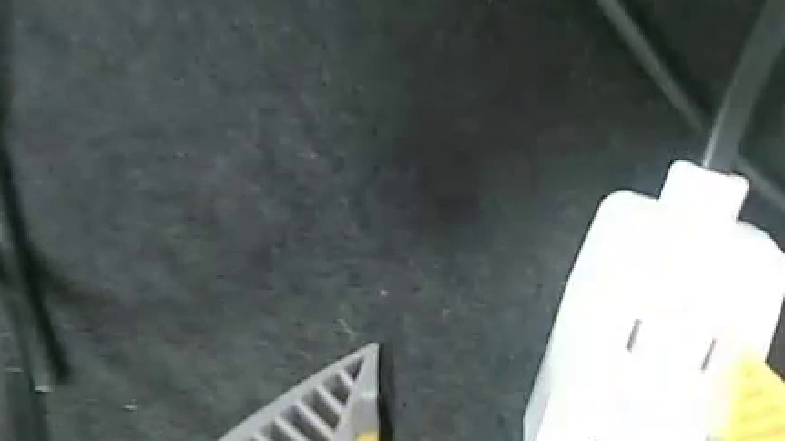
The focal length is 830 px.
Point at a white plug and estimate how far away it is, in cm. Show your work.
Position in the image: (674, 290)
Edge pixels: (560, 308), (730, 362)
Span in the image = √((730 − 560)² + (362 − 308)²) = 178 px
Real span ≈ 2.6 cm
Distance from the camera = focal length × real span ÷ span in the image = 830 × 2.6 ÷ 178 = 12.1 cm
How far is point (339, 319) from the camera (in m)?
0.151
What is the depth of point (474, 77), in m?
0.136
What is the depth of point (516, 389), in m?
0.151
